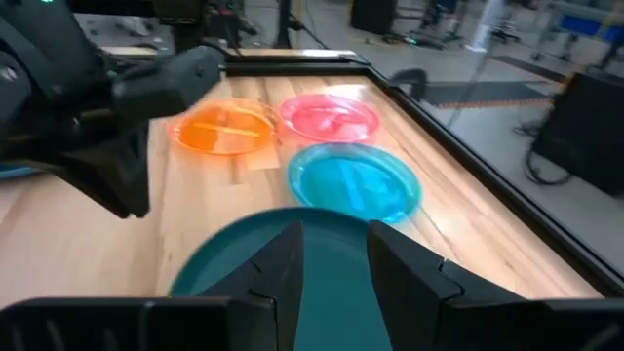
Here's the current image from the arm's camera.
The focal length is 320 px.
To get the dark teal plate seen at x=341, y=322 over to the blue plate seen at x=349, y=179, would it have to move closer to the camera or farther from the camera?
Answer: Farther.
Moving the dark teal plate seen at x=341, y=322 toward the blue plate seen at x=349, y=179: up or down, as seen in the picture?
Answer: Up.
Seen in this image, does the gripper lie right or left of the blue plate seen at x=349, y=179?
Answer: Left.
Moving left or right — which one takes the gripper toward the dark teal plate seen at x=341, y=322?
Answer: Right.
